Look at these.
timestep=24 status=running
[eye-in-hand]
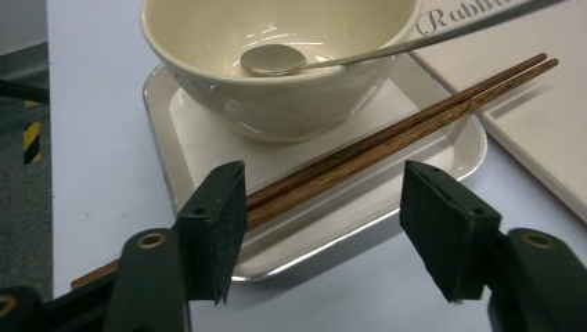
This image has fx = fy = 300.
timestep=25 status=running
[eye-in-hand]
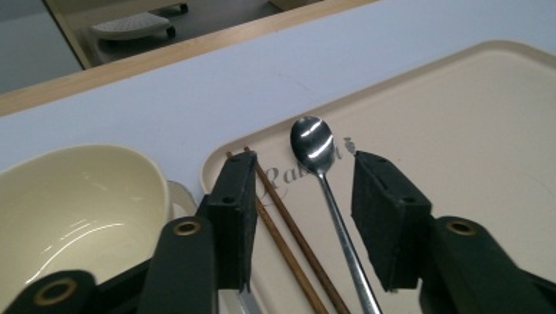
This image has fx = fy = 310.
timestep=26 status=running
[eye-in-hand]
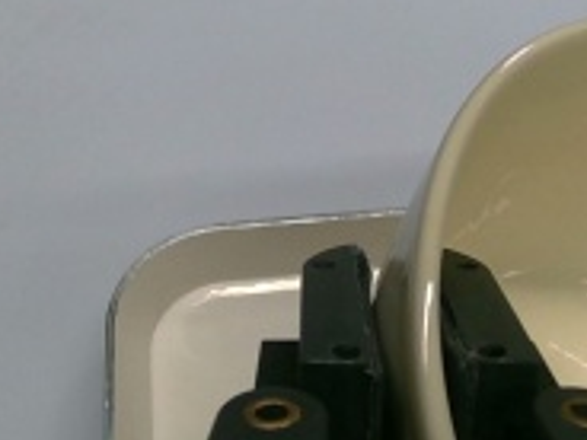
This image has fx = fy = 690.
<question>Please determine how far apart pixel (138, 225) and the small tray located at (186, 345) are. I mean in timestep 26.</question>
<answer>Approximately 4.7cm.</answer>
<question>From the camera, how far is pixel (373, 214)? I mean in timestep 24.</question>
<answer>Approximately 13.8cm.</answer>
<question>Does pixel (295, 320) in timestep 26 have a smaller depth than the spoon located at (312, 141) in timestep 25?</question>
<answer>Yes.</answer>
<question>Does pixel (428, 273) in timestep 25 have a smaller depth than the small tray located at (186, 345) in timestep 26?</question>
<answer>Yes.</answer>
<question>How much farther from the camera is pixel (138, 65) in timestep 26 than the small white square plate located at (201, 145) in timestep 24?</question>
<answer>9.7cm.</answer>
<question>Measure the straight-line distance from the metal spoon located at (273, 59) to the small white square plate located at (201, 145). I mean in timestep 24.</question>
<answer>Approximately 6.5cm.</answer>
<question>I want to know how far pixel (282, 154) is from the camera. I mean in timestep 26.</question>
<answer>Approximately 23.7cm.</answer>
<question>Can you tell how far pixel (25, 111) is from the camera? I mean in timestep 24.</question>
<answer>Approximately 106.6cm.</answer>
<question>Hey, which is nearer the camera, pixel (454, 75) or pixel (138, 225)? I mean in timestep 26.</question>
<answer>Pixel (138, 225).</answer>
